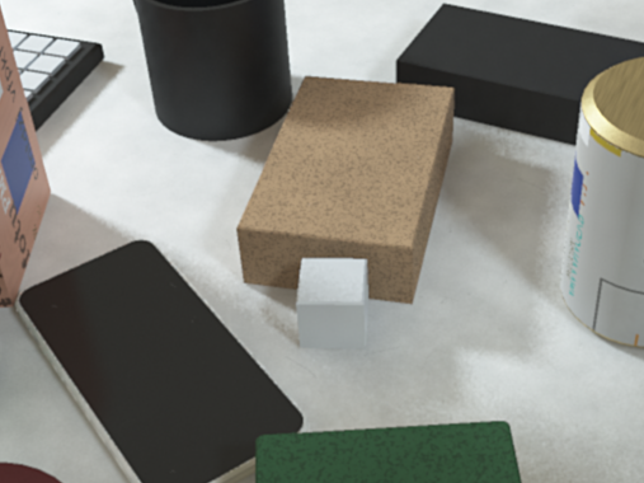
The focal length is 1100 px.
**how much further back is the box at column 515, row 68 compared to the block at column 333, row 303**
0.130 m

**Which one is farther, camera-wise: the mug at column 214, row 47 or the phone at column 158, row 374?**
the mug

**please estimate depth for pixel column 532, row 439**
0.454 m

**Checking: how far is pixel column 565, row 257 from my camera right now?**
0.497 m

